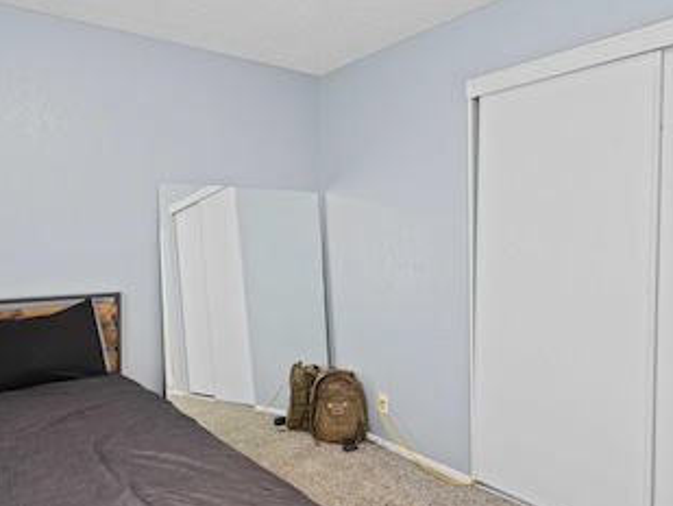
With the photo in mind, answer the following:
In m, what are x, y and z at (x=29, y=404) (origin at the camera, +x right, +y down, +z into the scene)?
(-1.22, 0.60, 2.00)

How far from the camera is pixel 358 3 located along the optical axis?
2756mm

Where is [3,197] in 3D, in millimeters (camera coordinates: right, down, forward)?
(-1661, -277, 2503)

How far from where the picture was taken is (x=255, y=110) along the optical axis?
351 centimetres

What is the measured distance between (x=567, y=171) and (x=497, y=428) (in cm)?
128

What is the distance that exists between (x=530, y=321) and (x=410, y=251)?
0.78m

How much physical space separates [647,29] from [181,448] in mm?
2323

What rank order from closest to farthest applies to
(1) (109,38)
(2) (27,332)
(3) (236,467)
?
1. (3) (236,467)
2. (2) (27,332)
3. (1) (109,38)

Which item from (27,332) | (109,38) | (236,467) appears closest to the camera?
(236,467)

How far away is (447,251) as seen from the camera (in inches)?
120

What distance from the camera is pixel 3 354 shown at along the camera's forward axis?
2.23 m

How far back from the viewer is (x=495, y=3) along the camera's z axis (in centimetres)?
284

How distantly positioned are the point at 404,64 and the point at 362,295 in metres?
1.41

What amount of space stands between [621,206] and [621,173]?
0.44 feet

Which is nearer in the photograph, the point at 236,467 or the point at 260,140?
the point at 236,467

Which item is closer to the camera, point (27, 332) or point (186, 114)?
point (27, 332)

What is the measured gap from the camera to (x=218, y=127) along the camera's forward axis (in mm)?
3323

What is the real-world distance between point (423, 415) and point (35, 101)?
2.70m

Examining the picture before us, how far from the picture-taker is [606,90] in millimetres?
2464

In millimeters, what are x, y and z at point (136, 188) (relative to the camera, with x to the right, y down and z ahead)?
(-1147, -364, 2957)

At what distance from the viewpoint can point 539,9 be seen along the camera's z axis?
2.68 meters

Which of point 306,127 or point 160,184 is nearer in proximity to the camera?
point 160,184

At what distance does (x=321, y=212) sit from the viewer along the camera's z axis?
384 cm
